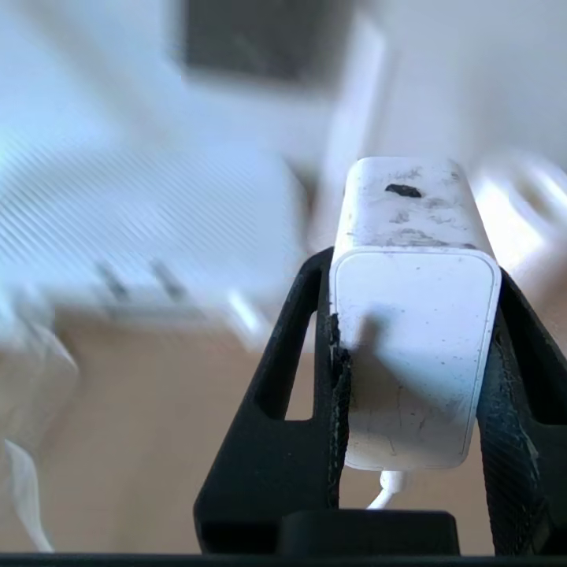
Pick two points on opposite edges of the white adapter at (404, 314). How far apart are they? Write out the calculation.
Real size ≈ 2.9 cm
Opposite edges: (332, 311), (494, 319)
Size in pixels = √((494 - 332)² + (319 - 311)²) = 162 px
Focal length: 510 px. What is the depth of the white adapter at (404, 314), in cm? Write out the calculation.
Distance from the camera = focal length × real size / size in pixels = 510 × 2.9 / 162 = 9.1 cm
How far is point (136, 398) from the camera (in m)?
0.32
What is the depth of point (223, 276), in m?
0.34
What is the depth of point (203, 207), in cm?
36.1
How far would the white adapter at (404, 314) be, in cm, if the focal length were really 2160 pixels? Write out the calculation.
Distance from the camera = focal length × real size / size in pixels = 2160 × 2.9 / 162 = 38.7 cm
